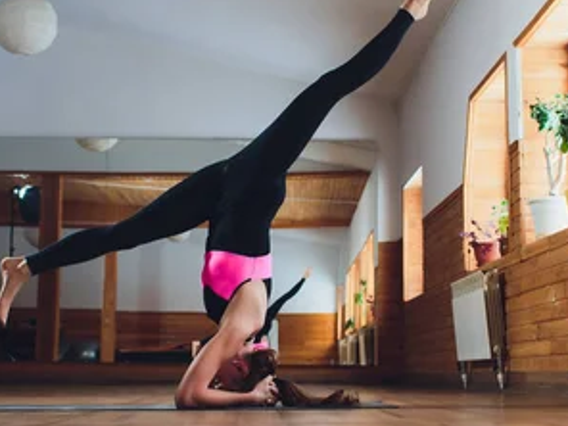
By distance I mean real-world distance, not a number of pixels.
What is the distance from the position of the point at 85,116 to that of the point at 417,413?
771cm

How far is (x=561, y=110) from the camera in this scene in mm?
5124

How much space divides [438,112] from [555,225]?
323cm

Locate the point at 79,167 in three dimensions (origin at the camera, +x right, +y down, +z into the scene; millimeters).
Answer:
(-2294, -506, 12197)

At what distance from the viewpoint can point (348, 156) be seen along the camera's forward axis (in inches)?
476

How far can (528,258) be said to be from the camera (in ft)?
19.9

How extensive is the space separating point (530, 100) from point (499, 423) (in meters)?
3.98

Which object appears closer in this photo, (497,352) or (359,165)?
(497,352)

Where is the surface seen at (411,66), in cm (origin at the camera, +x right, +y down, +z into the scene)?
(118, -136, 1002)

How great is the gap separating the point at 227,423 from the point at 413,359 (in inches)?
294

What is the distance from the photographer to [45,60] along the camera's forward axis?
1058cm

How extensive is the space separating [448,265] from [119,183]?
19.1 feet

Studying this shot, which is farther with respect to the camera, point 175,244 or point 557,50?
point 175,244

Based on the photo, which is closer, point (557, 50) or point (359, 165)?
point (557, 50)

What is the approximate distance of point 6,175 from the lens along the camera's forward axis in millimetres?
12599

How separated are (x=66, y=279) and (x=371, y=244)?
4422mm

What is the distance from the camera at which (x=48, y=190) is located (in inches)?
485

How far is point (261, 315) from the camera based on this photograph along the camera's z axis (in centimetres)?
382

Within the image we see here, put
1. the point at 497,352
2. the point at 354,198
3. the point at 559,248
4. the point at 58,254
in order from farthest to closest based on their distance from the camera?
the point at 354,198, the point at 497,352, the point at 559,248, the point at 58,254

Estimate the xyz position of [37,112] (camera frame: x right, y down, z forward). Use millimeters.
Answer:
(-2382, -973, 10506)

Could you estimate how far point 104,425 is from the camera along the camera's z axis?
2611 millimetres

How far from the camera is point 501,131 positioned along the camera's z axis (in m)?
7.40

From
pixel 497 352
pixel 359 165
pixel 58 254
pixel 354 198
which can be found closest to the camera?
pixel 58 254
